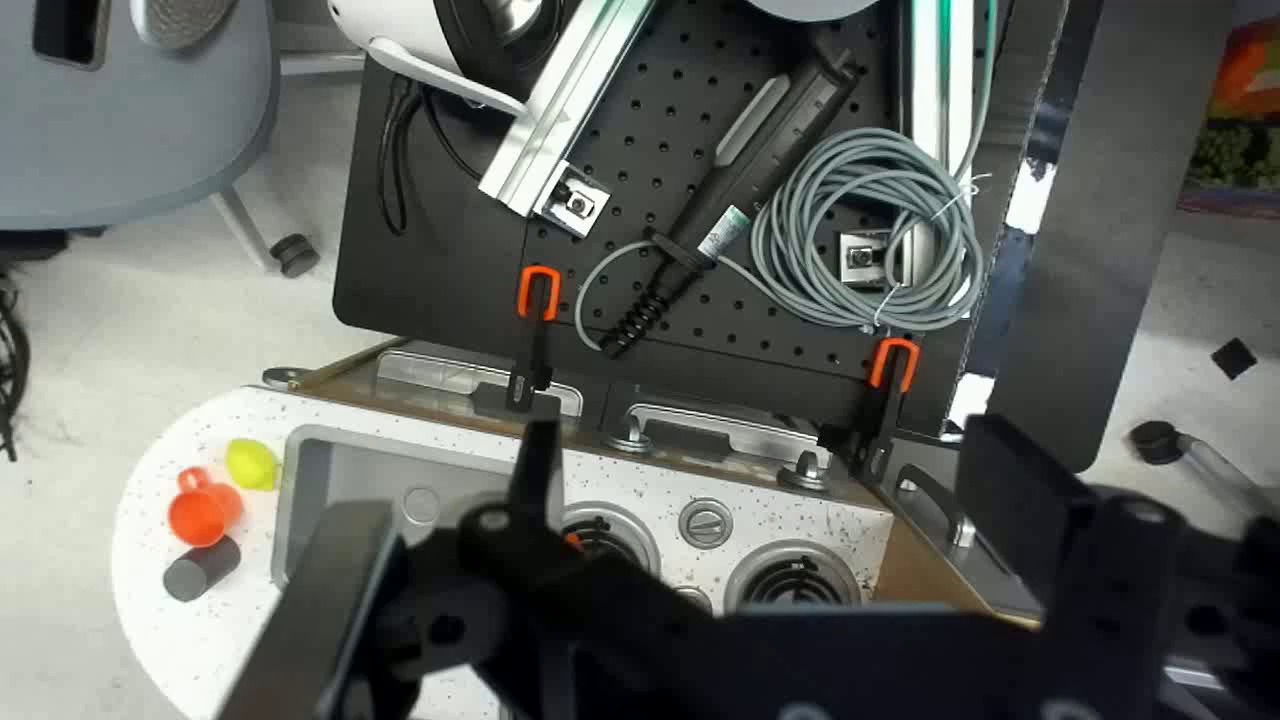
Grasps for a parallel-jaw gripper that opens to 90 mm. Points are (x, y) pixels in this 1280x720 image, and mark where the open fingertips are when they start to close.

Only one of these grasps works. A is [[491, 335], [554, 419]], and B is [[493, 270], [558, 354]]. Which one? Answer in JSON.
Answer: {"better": "A", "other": "slips"}

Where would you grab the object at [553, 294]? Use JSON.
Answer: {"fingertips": [[510, 330], [560, 337]]}

